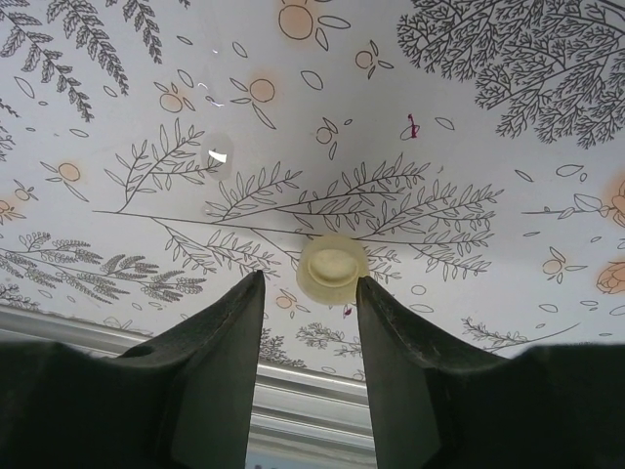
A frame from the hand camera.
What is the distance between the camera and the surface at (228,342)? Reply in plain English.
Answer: By my estimate, the surface at (228,342) is 8.6 centimetres from the camera.
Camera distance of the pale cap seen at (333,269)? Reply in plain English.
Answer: The distance from the camera to the pale cap seen at (333,269) is 16.4 centimetres.
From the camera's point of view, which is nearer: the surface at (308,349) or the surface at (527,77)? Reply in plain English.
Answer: Of the surface at (308,349) and the surface at (527,77), the one in front from the camera's view is the surface at (527,77).
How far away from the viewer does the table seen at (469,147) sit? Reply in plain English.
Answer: The distance from the camera to the table seen at (469,147) is 13.7 centimetres.
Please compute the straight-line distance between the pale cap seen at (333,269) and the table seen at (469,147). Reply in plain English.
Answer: The straight-line distance between the pale cap seen at (333,269) and the table seen at (469,147) is 7.1 centimetres.
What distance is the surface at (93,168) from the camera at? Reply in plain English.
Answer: The distance between the lens and the surface at (93,168) is 15.4 centimetres.
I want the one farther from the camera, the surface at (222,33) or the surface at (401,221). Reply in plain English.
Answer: Of the surface at (222,33) and the surface at (401,221), the one farther from the camera is the surface at (401,221).
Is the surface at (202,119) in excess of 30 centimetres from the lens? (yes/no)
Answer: no
